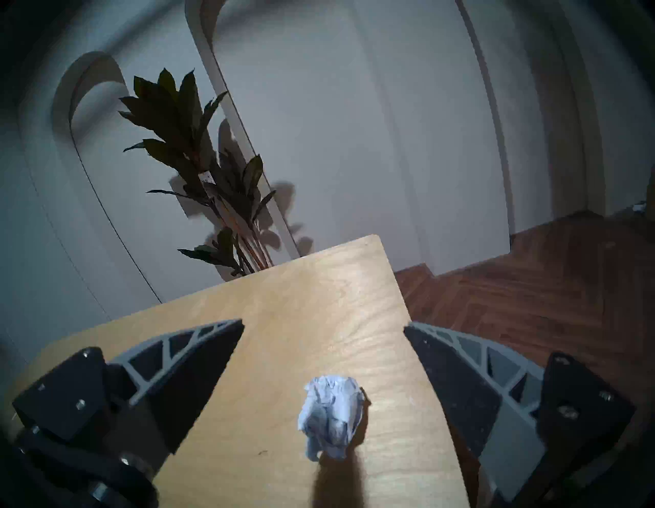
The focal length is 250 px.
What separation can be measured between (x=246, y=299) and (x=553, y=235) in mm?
1831

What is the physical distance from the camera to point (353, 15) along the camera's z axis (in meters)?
1.11

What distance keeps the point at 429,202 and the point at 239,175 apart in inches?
40.57

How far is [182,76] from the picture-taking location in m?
1.12

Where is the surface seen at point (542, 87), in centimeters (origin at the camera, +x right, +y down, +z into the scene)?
(131.9, -100.8, 115.7)

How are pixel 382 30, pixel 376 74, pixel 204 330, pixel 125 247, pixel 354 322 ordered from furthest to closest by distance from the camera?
pixel 125 247, pixel 376 74, pixel 382 30, pixel 354 322, pixel 204 330

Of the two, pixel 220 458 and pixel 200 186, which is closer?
pixel 220 458

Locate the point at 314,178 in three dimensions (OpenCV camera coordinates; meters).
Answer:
(-0.059, -0.459, 1.503)

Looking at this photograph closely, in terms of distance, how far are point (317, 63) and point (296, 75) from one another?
0.431 ft

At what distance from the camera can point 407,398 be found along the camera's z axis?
0.16 meters

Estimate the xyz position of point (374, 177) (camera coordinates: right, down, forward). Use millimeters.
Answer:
(301, -456, 1471)

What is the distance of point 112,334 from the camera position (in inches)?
18.98

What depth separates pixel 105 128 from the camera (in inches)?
55.39

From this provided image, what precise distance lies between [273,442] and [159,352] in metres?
0.14

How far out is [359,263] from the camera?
1.167 ft

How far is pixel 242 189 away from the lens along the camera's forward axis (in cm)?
130.0

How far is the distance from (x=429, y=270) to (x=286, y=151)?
1153mm

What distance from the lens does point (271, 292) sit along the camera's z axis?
381 mm

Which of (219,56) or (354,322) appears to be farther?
(219,56)

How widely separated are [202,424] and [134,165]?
1905mm

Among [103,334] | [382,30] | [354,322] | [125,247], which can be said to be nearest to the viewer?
[354,322]

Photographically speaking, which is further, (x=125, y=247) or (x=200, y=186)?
(x=125, y=247)

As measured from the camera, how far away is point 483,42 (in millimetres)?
1116
